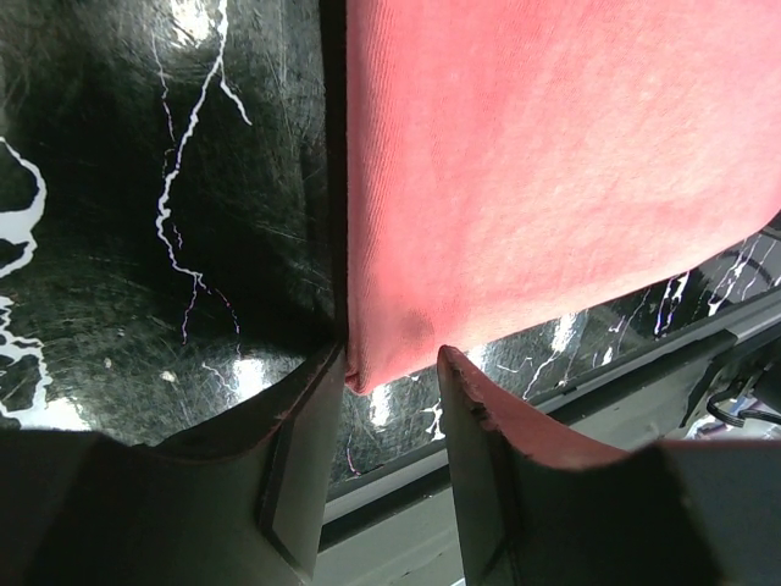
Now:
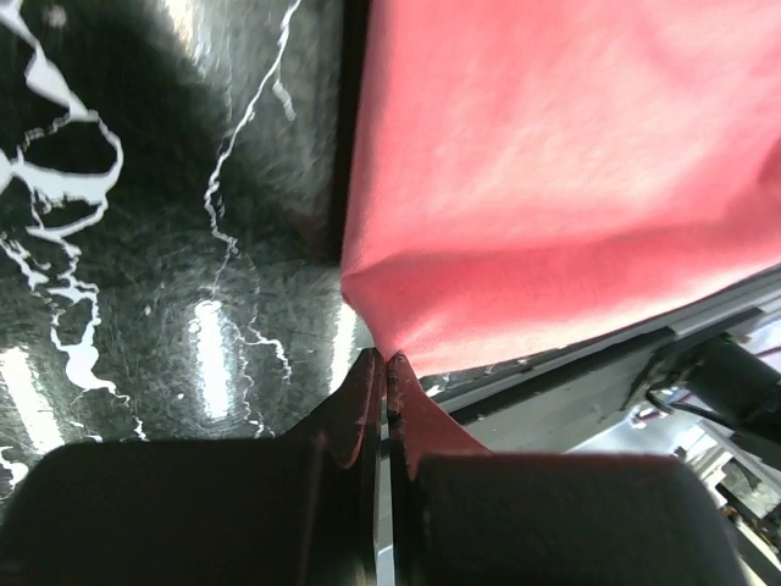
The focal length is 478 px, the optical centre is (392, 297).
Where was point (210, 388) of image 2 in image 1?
hidden
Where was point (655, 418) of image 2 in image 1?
[720, 431]
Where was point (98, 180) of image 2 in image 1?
[18, 214]
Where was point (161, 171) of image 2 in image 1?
[96, 199]
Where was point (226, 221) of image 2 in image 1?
[186, 253]
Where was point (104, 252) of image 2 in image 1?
[41, 299]
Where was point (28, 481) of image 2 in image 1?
on the gripper
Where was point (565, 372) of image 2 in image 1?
[613, 390]
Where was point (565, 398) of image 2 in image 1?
[615, 419]
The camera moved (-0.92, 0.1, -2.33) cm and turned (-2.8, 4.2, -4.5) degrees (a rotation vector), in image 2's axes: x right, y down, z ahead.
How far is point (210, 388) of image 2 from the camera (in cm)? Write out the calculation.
Same point in image 1: hidden, so can't triangulate
Estimated depth ≈ 16.3 cm
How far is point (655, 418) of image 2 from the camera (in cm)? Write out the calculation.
Same point in image 1: (720, 431)
Lens distortion: small
Without the rotation = (720, 431) rotated by (2.8, -4.2, 4.5) degrees = (657, 423)
Disparity in y = 423 - 418 = 5 px, too small to triangulate
Estimated depth ≈ 54.3 cm
